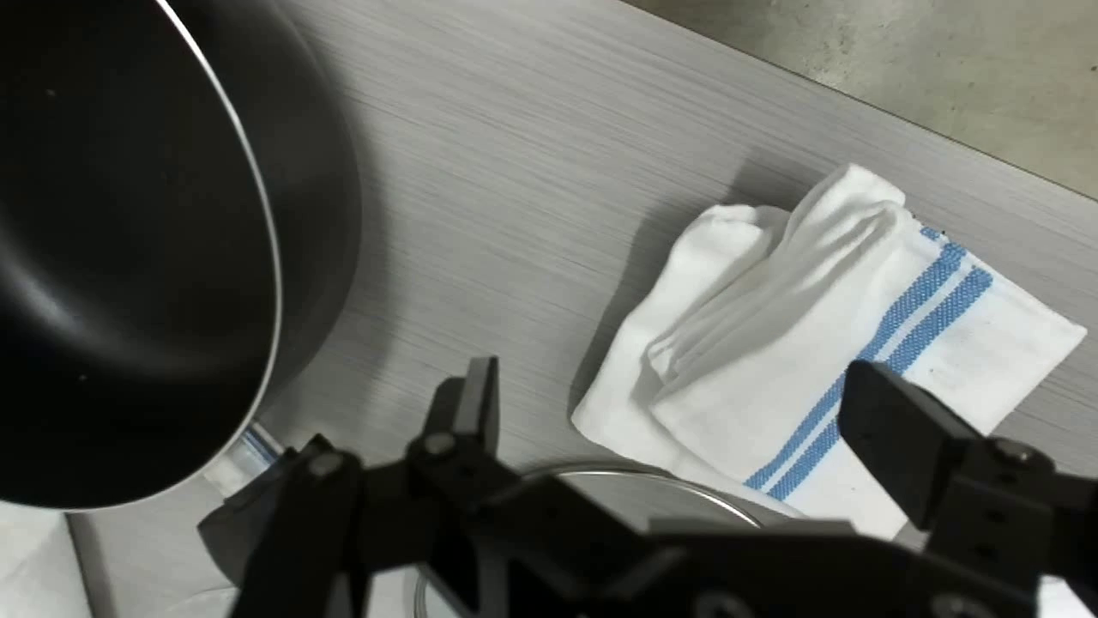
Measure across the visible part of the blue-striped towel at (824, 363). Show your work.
True span ≈ 14.5 cm
Opposite edges: (736, 482), (926, 228)
Span in pixels = √((926 - 736)² + (482 - 228)²) = 317 px
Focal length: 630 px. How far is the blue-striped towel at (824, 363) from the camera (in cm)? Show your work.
Depth = focal length × true span / span in pixels = 630 × 14.5 / 317 = 28.8 cm
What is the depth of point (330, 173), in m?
0.240
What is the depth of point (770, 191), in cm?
28.2
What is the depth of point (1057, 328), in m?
0.269
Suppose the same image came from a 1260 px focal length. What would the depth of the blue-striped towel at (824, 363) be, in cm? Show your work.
Depth = focal length × true span / span in pixels = 1260 × 14.5 / 317 = 57.6 cm
